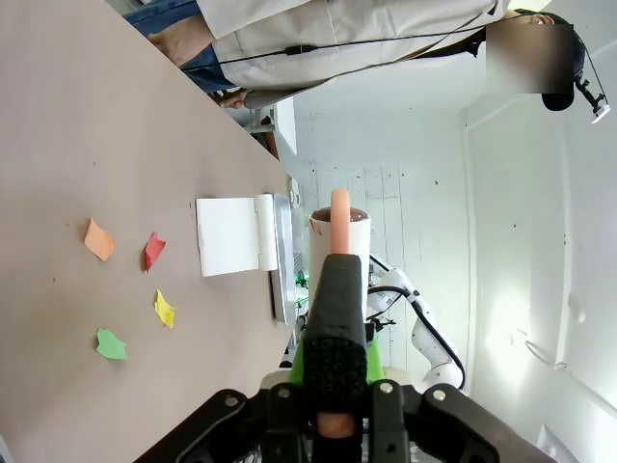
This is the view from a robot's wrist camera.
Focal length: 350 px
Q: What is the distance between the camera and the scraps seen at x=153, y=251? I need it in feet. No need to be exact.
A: Estimated at 1 ft.
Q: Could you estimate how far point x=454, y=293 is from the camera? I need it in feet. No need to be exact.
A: 12 ft, roughly.
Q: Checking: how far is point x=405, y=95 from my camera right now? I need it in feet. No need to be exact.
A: Close to 11 ft.
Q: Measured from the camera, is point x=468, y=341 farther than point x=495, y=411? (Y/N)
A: Y
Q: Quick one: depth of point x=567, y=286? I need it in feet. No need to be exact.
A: Close to 6 ft.
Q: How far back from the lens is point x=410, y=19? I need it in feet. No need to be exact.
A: It's roughly 2 ft from the lens.
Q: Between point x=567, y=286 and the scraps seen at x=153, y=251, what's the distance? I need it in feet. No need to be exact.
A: Just about 8 ft.
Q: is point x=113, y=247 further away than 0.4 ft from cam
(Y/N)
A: Y
